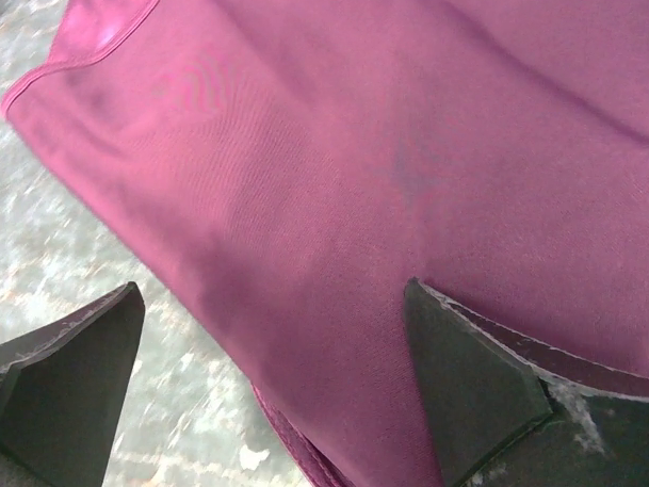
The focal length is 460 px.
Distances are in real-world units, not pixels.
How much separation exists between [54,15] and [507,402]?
32.6 cm

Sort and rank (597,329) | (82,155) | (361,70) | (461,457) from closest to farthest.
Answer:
(461,457), (597,329), (361,70), (82,155)

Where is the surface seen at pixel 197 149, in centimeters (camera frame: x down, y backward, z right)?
(-4.1, -19.8, -5.6)

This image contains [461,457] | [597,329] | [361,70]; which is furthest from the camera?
[361,70]

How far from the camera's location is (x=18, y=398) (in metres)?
0.073

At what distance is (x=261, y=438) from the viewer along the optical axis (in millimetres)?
165

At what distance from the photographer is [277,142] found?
18.4 centimetres

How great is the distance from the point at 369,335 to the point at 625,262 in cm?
7.8

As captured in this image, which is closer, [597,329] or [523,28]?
[597,329]

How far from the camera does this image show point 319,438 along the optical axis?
0.512 ft

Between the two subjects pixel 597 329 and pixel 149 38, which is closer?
pixel 597 329

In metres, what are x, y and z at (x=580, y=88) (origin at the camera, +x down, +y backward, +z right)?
(-0.050, -0.157, 0.082)

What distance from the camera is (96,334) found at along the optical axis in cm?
10.6

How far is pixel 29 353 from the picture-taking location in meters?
0.084

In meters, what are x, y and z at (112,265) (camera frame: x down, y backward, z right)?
(0.011, -0.208, -0.100)

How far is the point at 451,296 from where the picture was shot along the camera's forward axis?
0.156m

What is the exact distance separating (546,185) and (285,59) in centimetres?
11.2

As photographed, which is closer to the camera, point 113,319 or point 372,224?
point 113,319

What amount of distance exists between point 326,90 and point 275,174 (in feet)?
0.128

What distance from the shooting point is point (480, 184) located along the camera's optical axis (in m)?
0.160

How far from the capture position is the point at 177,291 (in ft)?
0.609

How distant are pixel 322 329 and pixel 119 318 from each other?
7.3 cm

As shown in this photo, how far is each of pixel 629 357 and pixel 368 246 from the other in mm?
81
